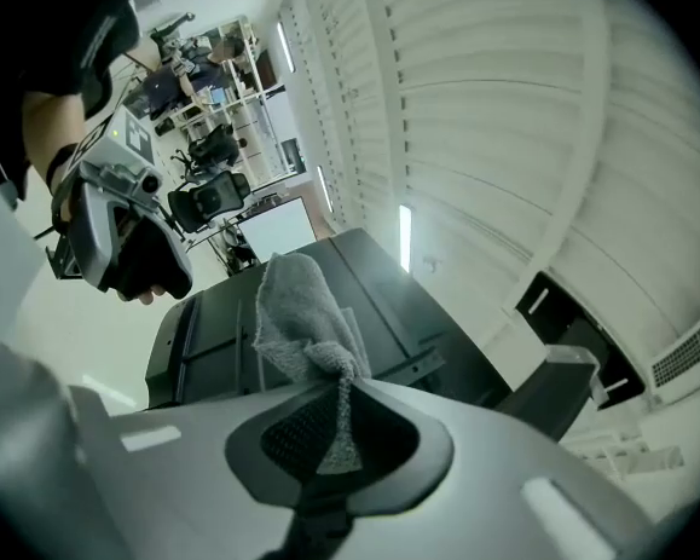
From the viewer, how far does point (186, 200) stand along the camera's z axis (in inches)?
62.30

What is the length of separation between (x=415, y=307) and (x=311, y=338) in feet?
0.927

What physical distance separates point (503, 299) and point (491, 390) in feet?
5.337

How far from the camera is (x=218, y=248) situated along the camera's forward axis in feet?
9.735

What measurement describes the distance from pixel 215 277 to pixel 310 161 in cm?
344.9

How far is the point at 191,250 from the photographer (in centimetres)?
209.0

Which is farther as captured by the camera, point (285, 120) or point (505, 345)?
point (285, 120)

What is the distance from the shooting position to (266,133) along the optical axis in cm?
340.1

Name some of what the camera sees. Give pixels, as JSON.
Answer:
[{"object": "cloth", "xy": [300, 322]}]

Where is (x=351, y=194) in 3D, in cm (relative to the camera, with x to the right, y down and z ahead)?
(2.8, -174.8, 353.0)

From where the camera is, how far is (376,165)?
2433 millimetres

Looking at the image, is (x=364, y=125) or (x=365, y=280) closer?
(x=365, y=280)

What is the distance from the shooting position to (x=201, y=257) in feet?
7.575

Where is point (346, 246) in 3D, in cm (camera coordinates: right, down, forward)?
(-1.1, -10.0, 53.1)

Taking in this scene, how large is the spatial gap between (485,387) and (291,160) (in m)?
5.163

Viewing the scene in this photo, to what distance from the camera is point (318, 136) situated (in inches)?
145.78

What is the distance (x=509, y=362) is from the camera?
1.366 meters
